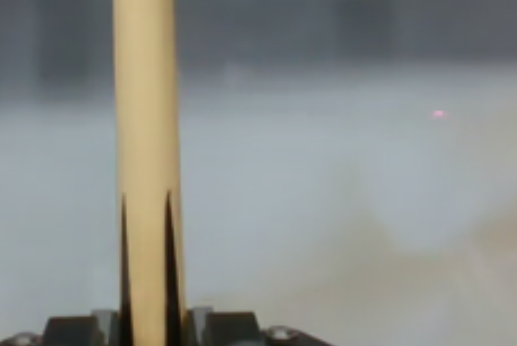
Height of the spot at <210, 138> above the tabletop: 0.0 centimeters
